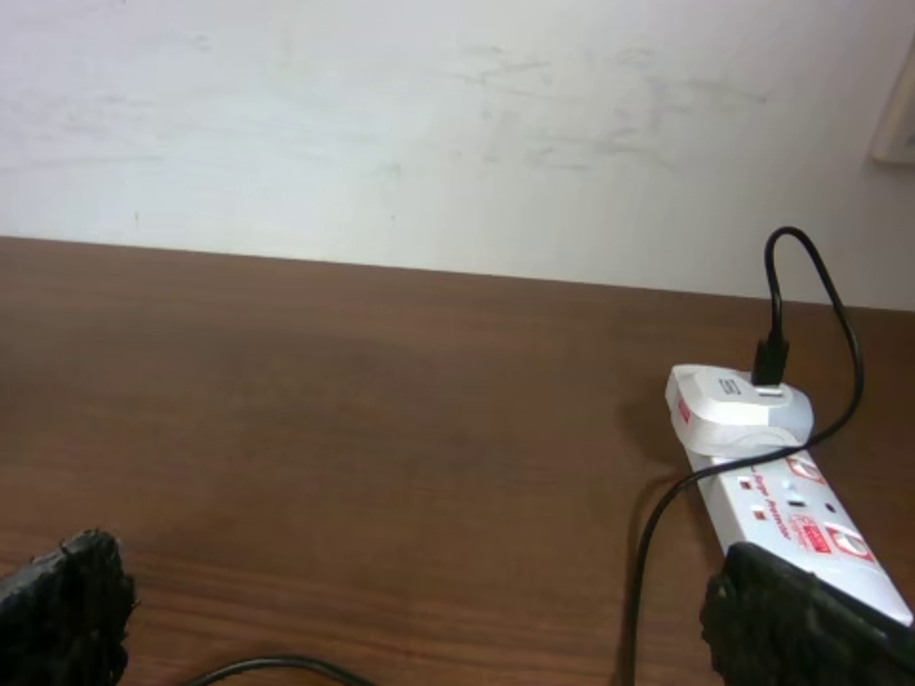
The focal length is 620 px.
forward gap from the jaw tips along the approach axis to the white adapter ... 17.7cm
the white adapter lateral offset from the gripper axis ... right 17.7cm
